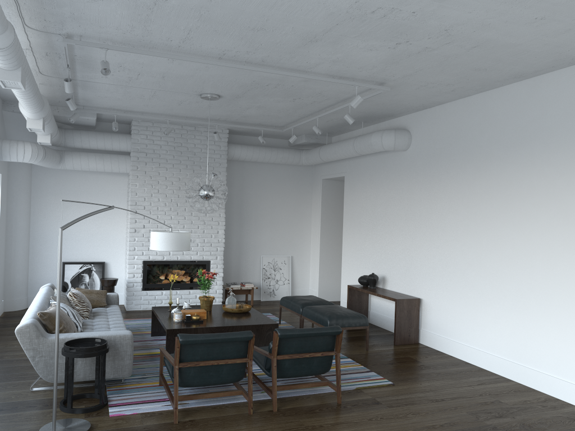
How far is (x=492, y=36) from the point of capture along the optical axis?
4132mm

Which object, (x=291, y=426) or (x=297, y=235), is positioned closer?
(x=291, y=426)

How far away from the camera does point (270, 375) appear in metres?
4.45

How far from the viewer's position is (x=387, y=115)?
24.3 feet

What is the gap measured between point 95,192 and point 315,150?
398 cm

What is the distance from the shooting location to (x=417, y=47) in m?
4.46

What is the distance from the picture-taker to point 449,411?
4.40 metres

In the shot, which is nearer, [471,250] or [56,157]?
[471,250]

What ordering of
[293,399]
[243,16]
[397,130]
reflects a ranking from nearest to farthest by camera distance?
[243,16], [293,399], [397,130]

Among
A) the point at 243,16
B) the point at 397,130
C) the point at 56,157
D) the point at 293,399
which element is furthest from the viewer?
the point at 56,157

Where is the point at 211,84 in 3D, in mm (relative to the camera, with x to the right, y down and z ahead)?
(-910, -1569, 5957)

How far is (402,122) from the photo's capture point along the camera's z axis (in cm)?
740

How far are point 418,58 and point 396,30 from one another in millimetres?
768

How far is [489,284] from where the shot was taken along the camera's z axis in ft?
18.7

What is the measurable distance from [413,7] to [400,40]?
66 centimetres

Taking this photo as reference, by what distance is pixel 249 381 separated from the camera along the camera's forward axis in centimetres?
421

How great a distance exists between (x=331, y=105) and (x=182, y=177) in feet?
10.4

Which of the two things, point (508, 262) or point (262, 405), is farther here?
point (508, 262)

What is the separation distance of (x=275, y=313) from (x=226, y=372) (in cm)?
437

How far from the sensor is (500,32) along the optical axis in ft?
13.3

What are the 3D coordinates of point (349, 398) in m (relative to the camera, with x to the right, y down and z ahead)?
(0.58, 1.70, 4.64)

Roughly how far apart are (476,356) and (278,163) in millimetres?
5184

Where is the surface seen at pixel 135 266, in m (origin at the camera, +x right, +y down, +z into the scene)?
(-2.58, 0.86, 8.42)
